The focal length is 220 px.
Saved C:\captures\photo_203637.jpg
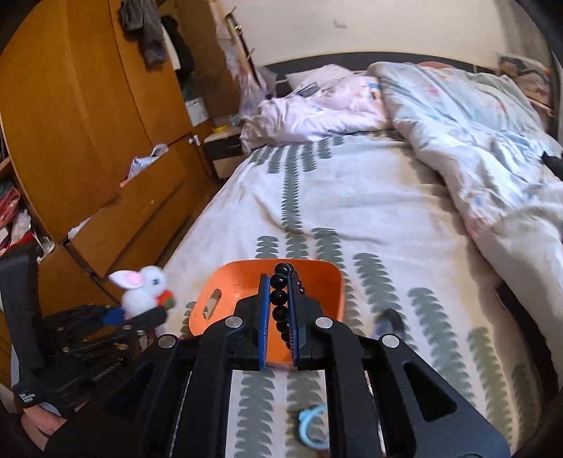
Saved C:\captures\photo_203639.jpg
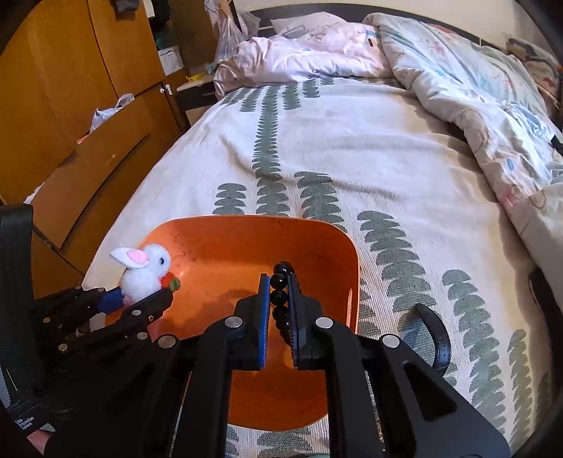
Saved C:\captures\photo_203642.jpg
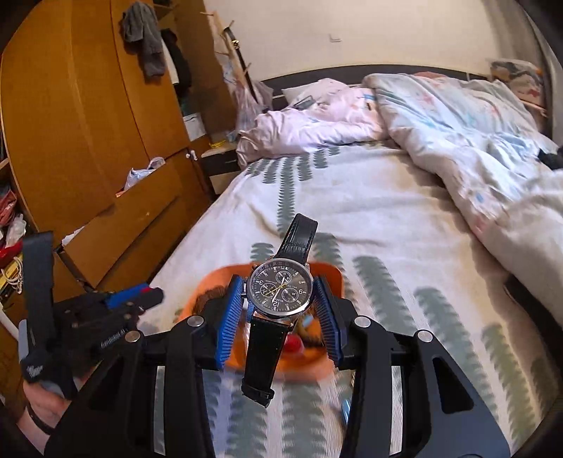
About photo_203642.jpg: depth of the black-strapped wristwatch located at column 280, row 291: 11.1cm
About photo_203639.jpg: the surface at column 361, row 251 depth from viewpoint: 20.4cm
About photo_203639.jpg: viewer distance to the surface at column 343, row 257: 15.7cm
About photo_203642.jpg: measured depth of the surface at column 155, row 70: 98.3cm
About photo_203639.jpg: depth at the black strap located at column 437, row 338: 10.8cm
